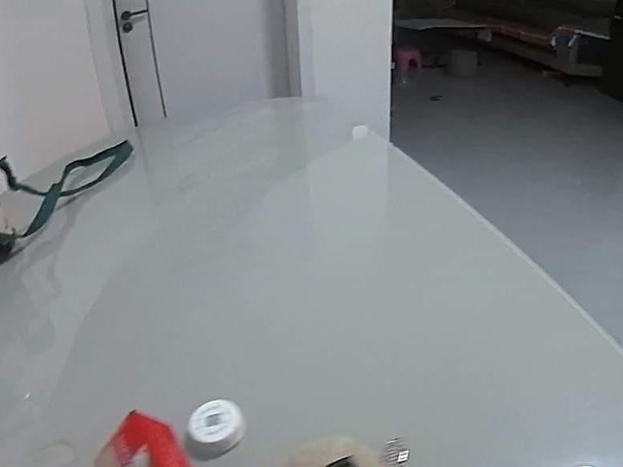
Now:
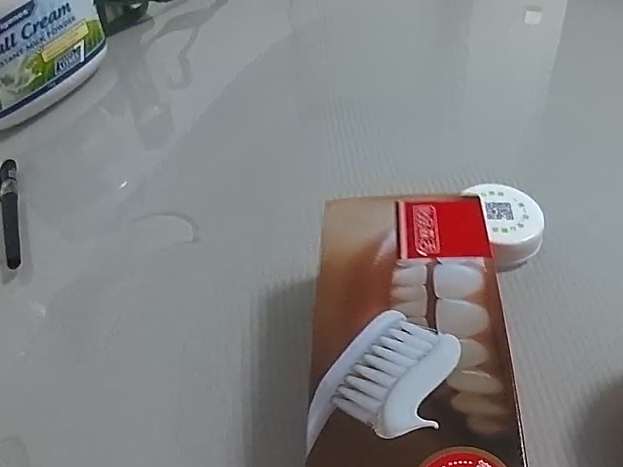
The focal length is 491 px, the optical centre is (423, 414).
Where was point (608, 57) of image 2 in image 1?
[335, 232]
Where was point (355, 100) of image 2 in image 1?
[152, 337]
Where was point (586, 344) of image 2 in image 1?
out of view
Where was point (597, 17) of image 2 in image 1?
[343, 182]
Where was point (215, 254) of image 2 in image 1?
[85, 465]
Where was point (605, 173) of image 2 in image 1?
[301, 355]
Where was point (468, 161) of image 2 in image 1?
[214, 374]
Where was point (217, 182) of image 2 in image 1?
[80, 416]
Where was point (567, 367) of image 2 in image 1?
out of view
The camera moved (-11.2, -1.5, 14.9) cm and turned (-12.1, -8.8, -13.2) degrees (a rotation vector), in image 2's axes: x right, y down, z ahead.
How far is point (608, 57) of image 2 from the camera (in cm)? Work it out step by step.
Match in image 1: (335, 232)
Lens distortion: too large to triangulate
Estimated depth ≈ 29.8 cm
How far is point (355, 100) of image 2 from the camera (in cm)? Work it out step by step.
Match in image 1: (152, 337)
Lens distortion: too large to triangulate
Estimated depth ≈ 24.3 cm
